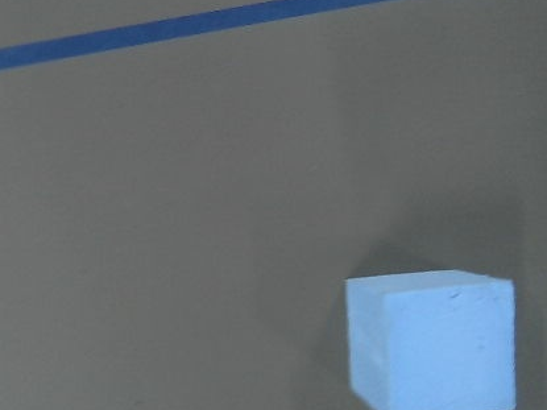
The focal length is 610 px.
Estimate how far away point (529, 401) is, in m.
0.35
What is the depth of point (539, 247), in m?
0.34
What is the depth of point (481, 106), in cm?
33.5
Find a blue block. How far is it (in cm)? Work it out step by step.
Location: (431, 334)
Edge pixels: (350, 351), (513, 343)
Span in pixels = √((513 − 350)² + (351 − 343)²) = 163 px
Physical span ≈ 8.0 cm
Distance from the camera = focal length × physical span ÷ span in pixels = 610 × 8.0 ÷ 163 = 29.9 cm
